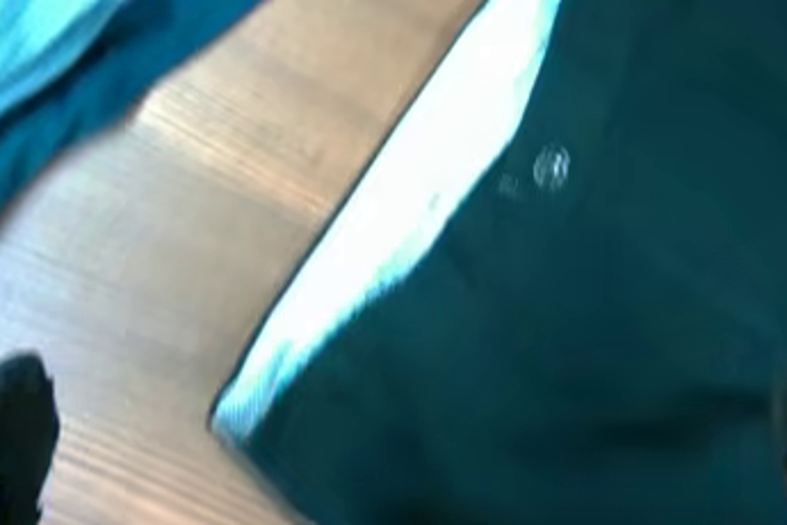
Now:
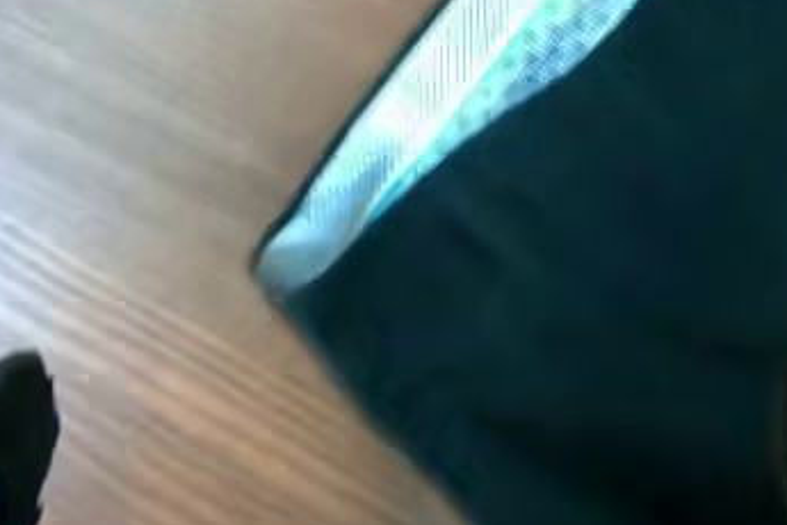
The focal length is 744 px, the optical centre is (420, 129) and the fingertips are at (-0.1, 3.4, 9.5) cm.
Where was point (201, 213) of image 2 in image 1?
[168, 390]
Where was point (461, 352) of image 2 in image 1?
[348, 465]
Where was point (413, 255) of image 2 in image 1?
[311, 407]
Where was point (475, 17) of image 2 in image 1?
[341, 244]
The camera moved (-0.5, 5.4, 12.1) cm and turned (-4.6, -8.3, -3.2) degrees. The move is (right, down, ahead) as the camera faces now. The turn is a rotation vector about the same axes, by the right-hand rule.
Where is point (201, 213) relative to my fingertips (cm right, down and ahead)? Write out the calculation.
Same point in image 1: (168, 390)
Lens distortion: small
With the camera's turn undone = (168, 390) rotated by (4.6, 8.3, 3.2) degrees = (276, 306)
Shift in y = 306 - 213 = 93 px
Pixels from centre = 306 - 129 = 177 px
Depth = (focal length × move down - pixels from centre × move ahead) / shift = (744 × 5.4 - 177 × 12.1) / 93 = (4017.6 - 2141.7) / 93 = 1875.9 / 93 = 20.2 cm
Right of the camera = (x - centre x) × depth / focal length = (201 - 420) × 20.2 / 744 = -5.9 cm
Down from the camera = (y - centre y) × depth / focal length = (213 - 129) × 20.2 / 744 = 2.3 cm
Offset = (right, down, depth) - fingertips = (-5.9, 2.3, 20.2) - (-0.1, 3.4, 9.5) = (-5.8, -1.1, 10.7) cm
Between the fingers? no
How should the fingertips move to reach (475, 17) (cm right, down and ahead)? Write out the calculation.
Same point in image 1: (341, 244)
Lens distortion: small
With the camera's turn undone = (341, 244) rotated by (4.6, 8.3, 3.2) degrees = (445, 181)
Shift in y = 181 - 17 = 164 px
Pixels from centre = 181 - 129 = 52 px
Depth = (focal length × move down - pixels from centre × move ahead) / shift = (744 × 5.4 - 52 × 12.1) / 164 = (4017.6 - 629.2) / 164 = 3388.4 / 164 = 20.7 cm
Right of the camera = (x - centre x) × depth / focal length = (475 - 420) × 20.7 / 744 = 1.5 cm
Down from the camera = (y - centre y) × depth / focal length = (17 - 129) × 20.7 / 744 = -3.1 cm
Offset = (right, down, depth) - fingertips = (1.5, -3.1, 20.7) - (-0.1, 3.4, 9.5) = (1.6, -6.5, 11.2) cm
Between the fingers? no
